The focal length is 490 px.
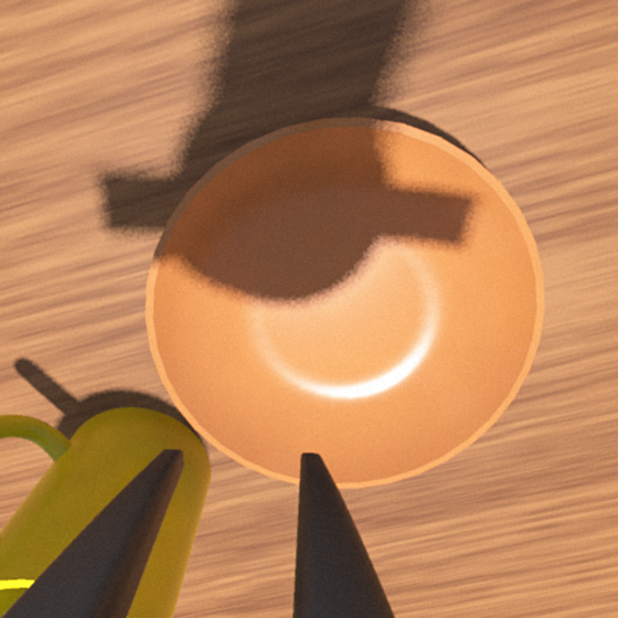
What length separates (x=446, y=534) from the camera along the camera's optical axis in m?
0.273

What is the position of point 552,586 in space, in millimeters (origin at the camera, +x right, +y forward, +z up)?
(141, 287, -161)

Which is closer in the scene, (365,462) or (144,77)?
(144,77)

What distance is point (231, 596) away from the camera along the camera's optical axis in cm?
29.0

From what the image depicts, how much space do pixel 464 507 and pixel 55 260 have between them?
0.782 feet

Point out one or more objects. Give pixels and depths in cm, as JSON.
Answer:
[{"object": "mug", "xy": [91, 487], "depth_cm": 19.2}, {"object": "bowl", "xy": [344, 301], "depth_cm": 22.1}]

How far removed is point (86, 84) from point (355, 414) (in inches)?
7.14

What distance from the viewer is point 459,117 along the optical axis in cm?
19.8

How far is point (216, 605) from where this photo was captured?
29.3cm

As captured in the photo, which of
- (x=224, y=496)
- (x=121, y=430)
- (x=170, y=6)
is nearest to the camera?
(x=170, y=6)

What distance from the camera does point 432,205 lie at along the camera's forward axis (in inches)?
7.82

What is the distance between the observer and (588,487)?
0.262 meters

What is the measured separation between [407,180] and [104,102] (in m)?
0.124

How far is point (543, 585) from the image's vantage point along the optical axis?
11.27 inches

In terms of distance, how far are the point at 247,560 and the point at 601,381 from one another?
21.0 centimetres

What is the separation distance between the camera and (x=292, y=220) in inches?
8.18

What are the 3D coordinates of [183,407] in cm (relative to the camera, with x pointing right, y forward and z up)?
(-5.3, 21.1, -4.2)

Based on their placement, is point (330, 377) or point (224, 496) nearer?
point (330, 377)
